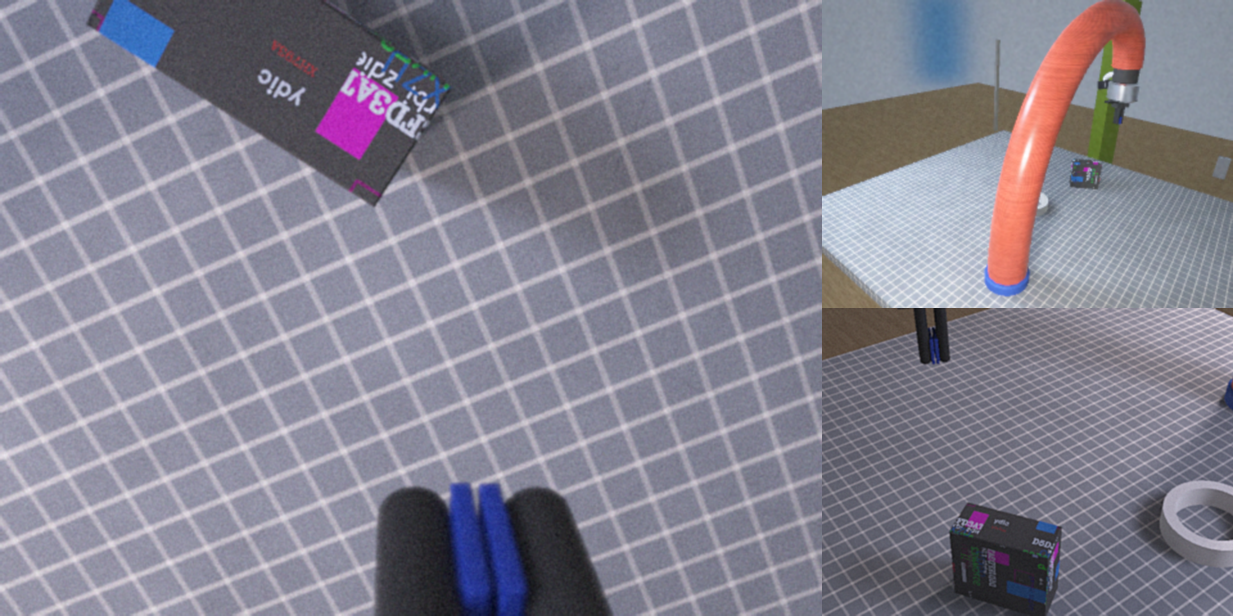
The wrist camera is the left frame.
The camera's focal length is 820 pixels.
Prompt: Before grasping the box at pixel column 290, row 78, should you move the gripper right?
Response: no

Prompt: Still short of the box at pixel column 290, row 78 after the jaws advance 7 cm straight ahead?
Response: yes

Prompt: Homework: given the wrist camera view, must the robot's hand move up or down to point directly at the box at pixel column 290, row 78?
Response: Up, in the image.

